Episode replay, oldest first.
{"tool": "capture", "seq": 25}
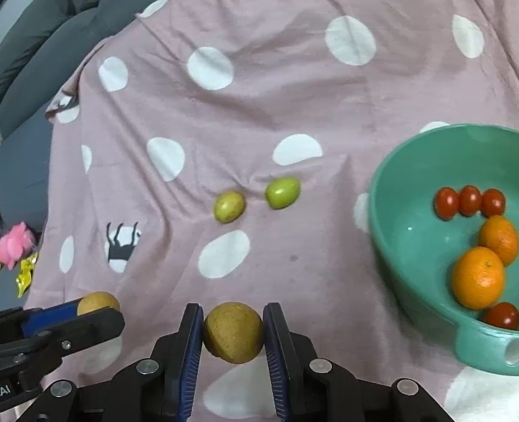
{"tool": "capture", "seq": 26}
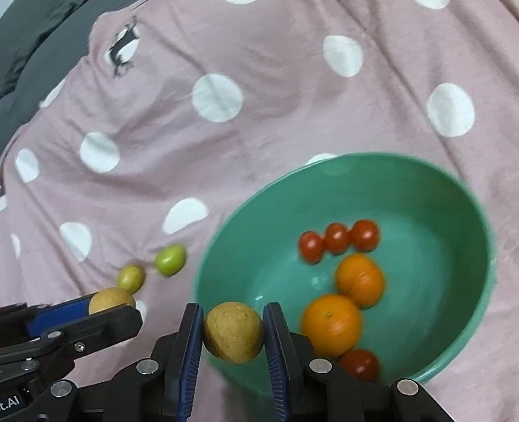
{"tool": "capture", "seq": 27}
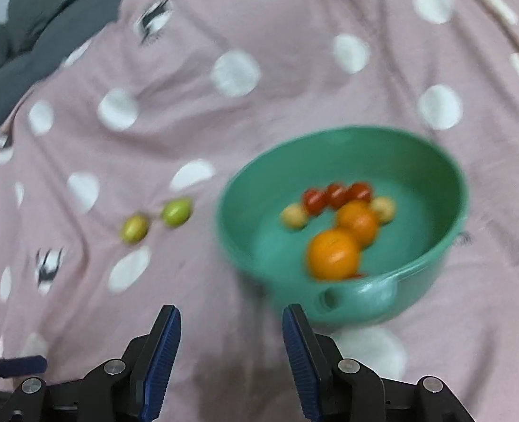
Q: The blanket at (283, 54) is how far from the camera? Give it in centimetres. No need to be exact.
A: 41 cm
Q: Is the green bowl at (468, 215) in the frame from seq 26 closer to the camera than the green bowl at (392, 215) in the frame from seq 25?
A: yes
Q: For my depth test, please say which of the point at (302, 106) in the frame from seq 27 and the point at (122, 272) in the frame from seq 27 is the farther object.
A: the point at (302, 106) in the frame from seq 27
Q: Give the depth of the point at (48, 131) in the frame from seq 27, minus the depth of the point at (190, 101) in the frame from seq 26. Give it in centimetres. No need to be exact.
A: 6 cm
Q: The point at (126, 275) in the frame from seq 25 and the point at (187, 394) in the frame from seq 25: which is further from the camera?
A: the point at (126, 275) in the frame from seq 25
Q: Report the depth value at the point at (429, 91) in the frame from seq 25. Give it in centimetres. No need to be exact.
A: 34 cm
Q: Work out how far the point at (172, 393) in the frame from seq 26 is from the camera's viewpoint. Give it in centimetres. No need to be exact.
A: 7 cm
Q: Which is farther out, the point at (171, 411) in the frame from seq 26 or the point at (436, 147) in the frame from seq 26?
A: the point at (436, 147) in the frame from seq 26
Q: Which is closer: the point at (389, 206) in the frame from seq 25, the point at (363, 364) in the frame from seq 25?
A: the point at (363, 364) in the frame from seq 25
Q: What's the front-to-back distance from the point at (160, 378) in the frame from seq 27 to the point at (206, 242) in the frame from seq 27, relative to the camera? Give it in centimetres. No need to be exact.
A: 27 cm
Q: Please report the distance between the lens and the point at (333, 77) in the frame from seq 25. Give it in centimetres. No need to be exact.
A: 36 cm
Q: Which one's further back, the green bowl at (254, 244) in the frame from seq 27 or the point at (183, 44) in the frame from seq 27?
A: the point at (183, 44) in the frame from seq 27
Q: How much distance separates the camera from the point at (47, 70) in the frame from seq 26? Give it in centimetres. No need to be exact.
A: 49 cm
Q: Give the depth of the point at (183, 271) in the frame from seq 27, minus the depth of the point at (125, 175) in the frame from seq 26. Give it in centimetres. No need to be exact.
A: -9 cm
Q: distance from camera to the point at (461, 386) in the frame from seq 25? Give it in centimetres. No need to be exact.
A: 13 cm
